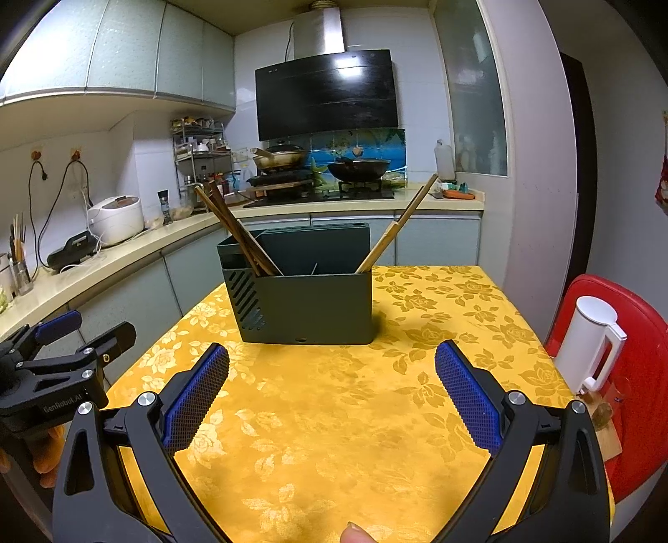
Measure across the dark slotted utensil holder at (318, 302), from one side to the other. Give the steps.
Physical size ≈ 17.3 cm
Opposite edges: (292, 227), (298, 343)
Apparent size = √((298 − 292)² + (343 − 227)²) = 116 px
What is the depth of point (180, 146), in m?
1.169
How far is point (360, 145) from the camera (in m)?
1.434
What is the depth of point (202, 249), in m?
1.033
